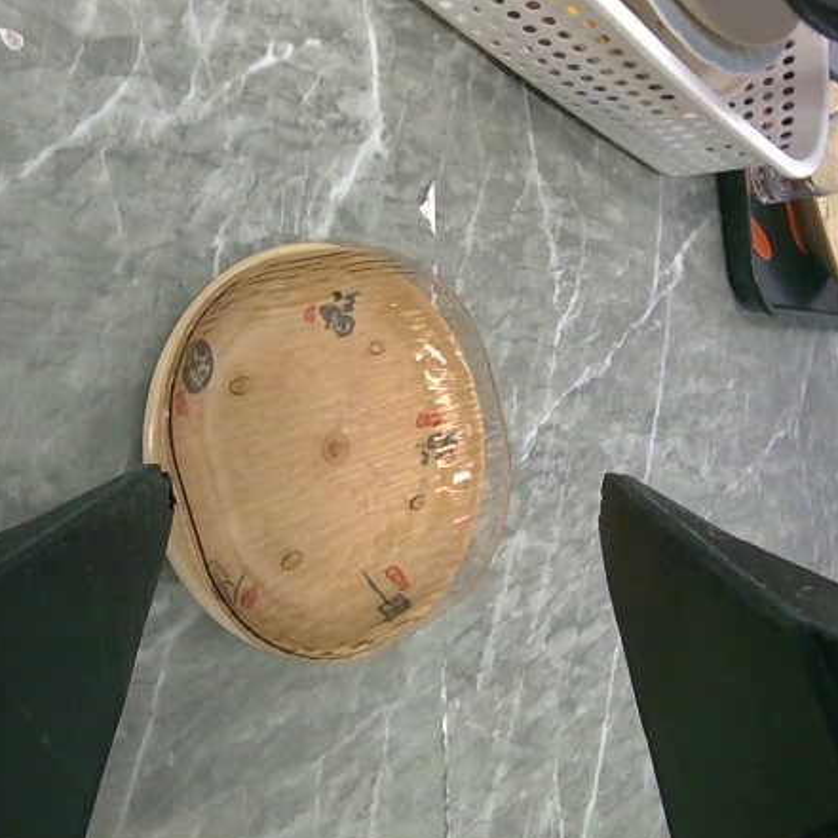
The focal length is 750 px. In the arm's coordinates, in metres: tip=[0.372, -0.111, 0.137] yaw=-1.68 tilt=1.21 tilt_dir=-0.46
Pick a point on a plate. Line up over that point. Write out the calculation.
Plate: pixel (331, 451)
Spot straight below the gripper: (134, 504)
Offset right in the image ≈ 0.073 m
Offset up in the image ≈ 0.024 m
Image right, in the arm's axes = (cos(yaw), sin(yaw)) = (cos(-1.68), sin(-1.68)) = (-0.109, -0.994)
Image up, in the arm's axes = (-sin(yaw), cos(yaw)) = (0.994, -0.109)
Move = offset right · image right + offset up · image up = 0.073 · (-0.109, -0.994) + 0.024 · (0.994, -0.109) = (0.016, -0.075) m
Goal = tip + move = (0.372, -0.111) + (0.016, -0.075) = (0.388, -0.186) m
Length of the move = √(0.016² + (-0.075)²) = 0.077 m
Lined up before moving (within 0.02 m)? 0.077 ≥ 0.02, so no
